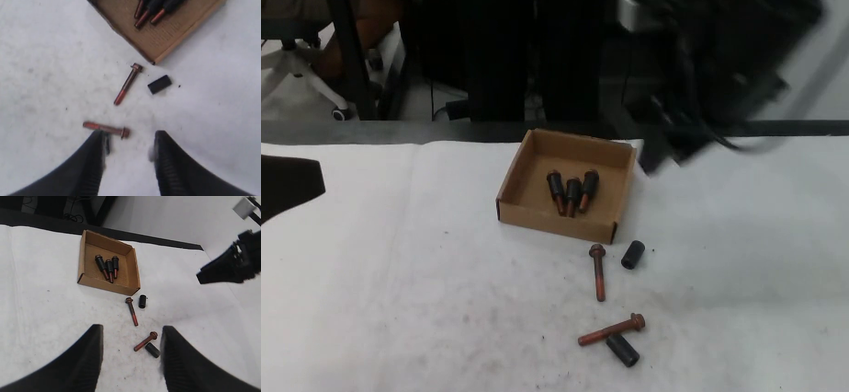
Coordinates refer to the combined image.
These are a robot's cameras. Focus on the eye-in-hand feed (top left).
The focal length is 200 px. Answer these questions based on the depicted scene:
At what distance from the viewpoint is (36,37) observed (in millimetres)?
328

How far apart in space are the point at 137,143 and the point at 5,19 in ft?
0.97

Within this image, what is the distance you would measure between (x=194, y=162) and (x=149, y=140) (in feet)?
0.77

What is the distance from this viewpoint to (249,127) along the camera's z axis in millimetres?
297

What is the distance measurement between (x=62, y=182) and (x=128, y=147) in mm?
257

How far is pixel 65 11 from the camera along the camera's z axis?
12.74 inches

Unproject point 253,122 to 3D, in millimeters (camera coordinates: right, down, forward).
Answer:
(179, 50, 296)

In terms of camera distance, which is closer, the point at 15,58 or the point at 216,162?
the point at 216,162

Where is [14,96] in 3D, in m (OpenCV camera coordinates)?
(-0.194, 0.013, 0.332)

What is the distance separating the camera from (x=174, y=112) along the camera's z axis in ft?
1.01

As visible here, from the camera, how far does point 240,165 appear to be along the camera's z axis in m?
0.30

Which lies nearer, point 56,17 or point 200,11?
point 200,11

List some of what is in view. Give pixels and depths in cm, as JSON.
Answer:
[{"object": "cardboard box", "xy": [173, 34], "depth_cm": 30.5}, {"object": "sleeve", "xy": [159, 84], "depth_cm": 29.4}]

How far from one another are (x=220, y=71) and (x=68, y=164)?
27.7cm

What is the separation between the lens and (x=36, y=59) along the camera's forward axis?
1.078 feet

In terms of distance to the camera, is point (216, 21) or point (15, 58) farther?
point (15, 58)

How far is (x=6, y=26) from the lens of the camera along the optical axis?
1.094 ft

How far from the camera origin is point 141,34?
0.31 m
